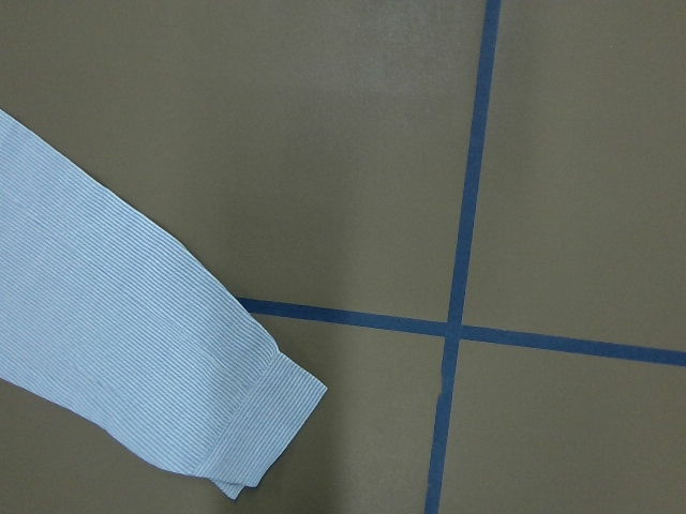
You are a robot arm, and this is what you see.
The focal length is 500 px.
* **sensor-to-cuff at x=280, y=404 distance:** 353 mm
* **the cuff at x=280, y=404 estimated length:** 104 mm
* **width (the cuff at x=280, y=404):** 44 mm
